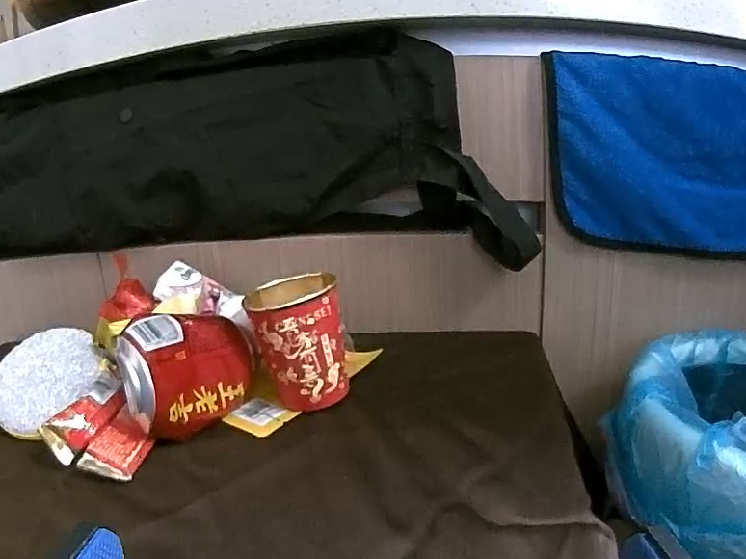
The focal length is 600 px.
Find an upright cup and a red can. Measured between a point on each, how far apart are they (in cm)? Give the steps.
Upright cup: pixel (298, 340), depth ≈ 39.2 cm
Red can: pixel (189, 382), depth ≈ 38.0 cm
Gap in the image plane ≈ 7.7 cm
Depth gap = 39.2 − 38.0 = 1.2 cm
Distance = √(gap in the image plane² + depth gap²) = √(7.7² + 1.2²) = 7.8 cm
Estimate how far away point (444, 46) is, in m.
0.457
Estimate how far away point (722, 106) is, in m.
0.417
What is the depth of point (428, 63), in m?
0.451
